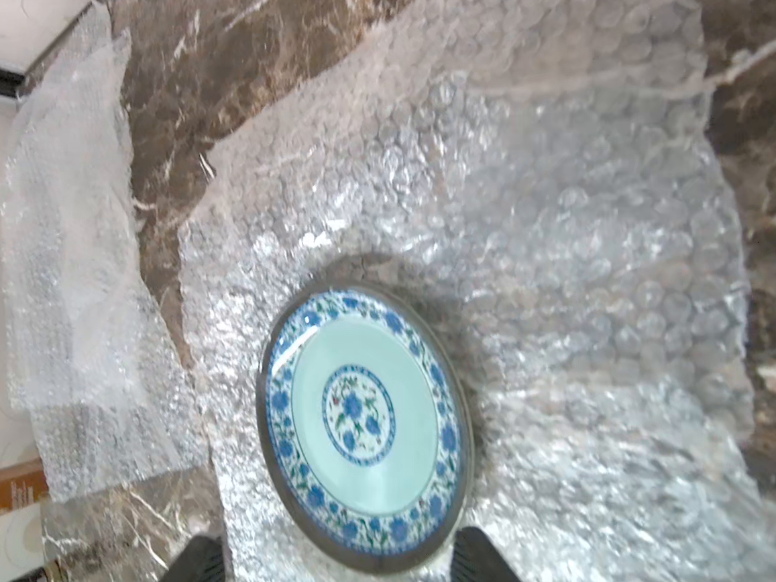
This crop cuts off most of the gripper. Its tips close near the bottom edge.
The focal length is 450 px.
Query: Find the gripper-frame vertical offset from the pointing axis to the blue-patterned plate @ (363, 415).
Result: down by 8.8 centimeters
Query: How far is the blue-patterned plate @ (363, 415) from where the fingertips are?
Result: 17.0 centimeters
